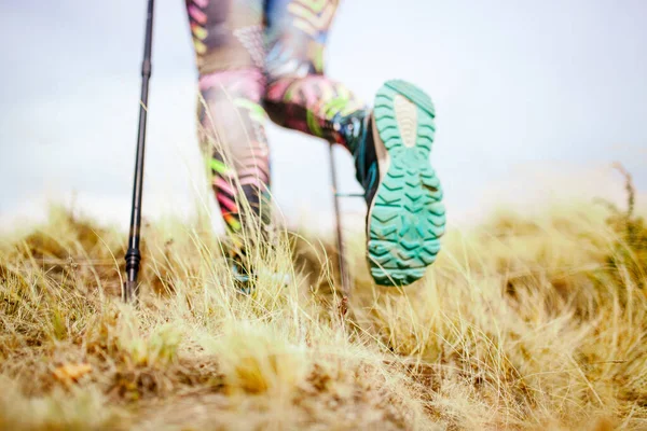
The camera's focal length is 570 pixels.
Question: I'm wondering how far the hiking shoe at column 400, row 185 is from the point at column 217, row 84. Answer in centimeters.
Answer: 30.6

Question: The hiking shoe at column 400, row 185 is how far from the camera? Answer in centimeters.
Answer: 80.5

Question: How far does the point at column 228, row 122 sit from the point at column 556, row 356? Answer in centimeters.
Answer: 57.1

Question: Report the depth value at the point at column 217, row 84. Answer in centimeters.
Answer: 83.0

